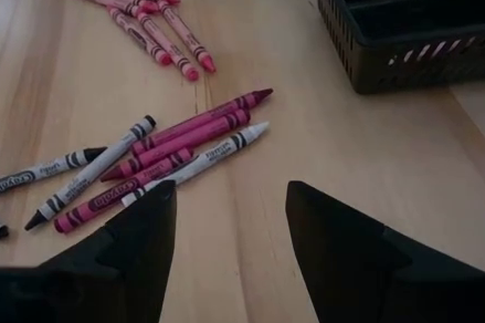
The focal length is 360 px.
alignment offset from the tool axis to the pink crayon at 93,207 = left: 2.6 in, down: 1.7 in
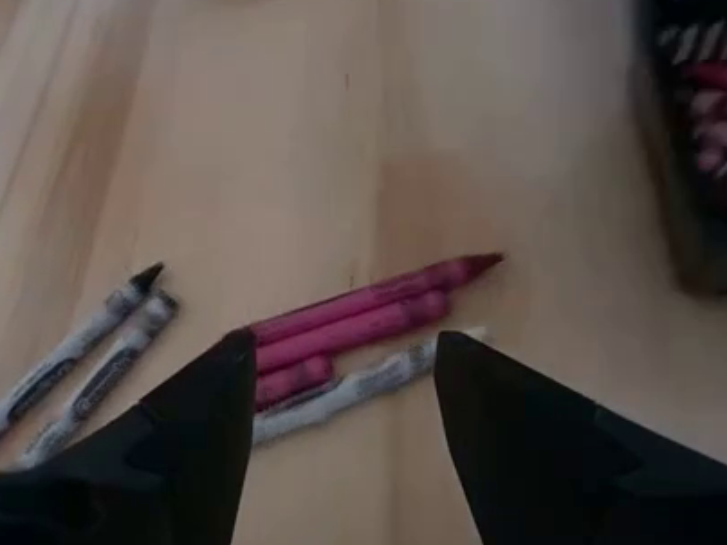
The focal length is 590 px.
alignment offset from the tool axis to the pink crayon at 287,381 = left: 0.5 in, down: 1.5 in
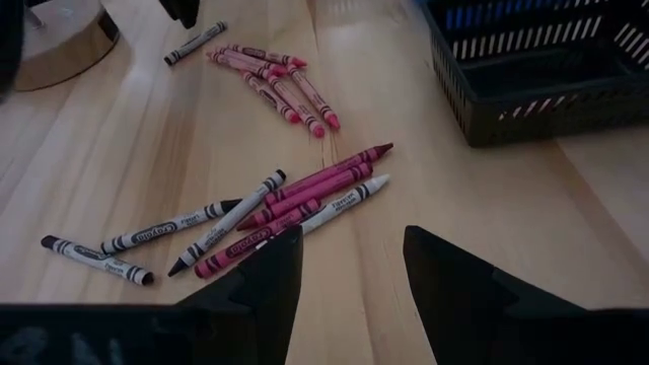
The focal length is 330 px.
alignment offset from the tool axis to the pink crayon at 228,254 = left: 2.6 in, down: 1.8 in
